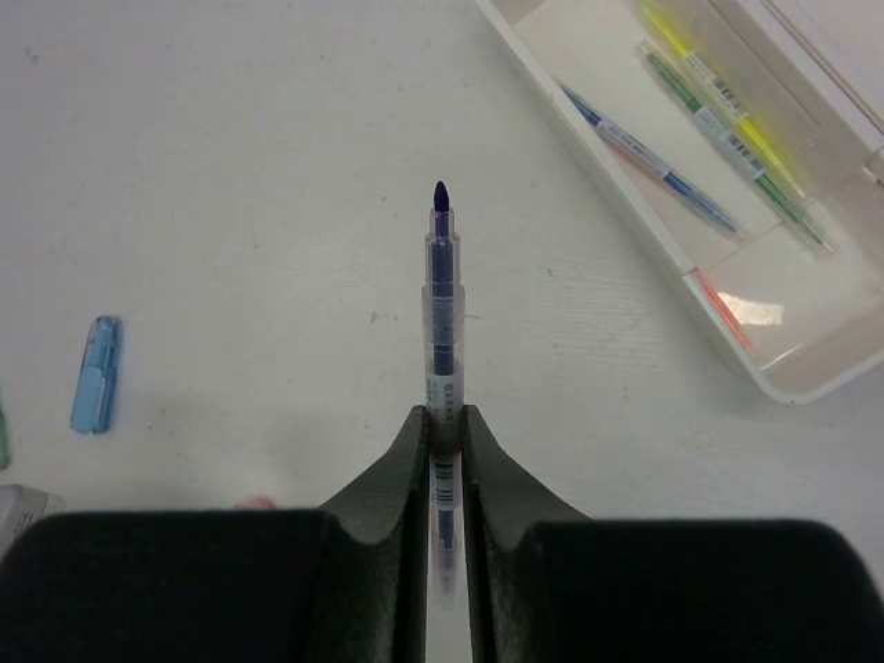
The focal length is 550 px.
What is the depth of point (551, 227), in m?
0.317
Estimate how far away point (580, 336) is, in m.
0.308
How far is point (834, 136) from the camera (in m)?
0.238
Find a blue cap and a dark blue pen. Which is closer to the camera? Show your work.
Blue cap: pixel (95, 375), depth ≈ 38.1 cm
Dark blue pen: pixel (439, 296), depth ≈ 12.1 cm
Depths: 12.1 < 38.1
Closer to the camera: dark blue pen
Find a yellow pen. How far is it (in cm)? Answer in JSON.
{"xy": [714, 86], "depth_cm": 28.8}
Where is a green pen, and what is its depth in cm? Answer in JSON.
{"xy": [732, 145], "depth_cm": 28.5}
